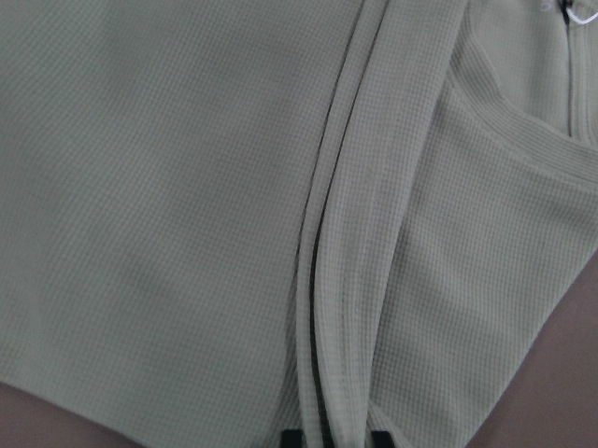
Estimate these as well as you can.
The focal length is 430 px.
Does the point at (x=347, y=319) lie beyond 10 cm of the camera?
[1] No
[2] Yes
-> [2] Yes
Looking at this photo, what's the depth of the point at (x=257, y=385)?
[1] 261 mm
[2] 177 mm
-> [2] 177 mm
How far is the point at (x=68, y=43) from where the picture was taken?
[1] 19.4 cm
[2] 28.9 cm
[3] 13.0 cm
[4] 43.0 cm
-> [1] 19.4 cm
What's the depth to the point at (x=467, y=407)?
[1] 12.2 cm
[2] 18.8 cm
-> [2] 18.8 cm
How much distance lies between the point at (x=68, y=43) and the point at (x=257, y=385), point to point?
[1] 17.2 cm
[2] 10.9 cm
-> [1] 17.2 cm
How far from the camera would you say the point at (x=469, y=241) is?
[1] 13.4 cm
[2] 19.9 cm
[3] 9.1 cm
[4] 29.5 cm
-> [2] 19.9 cm
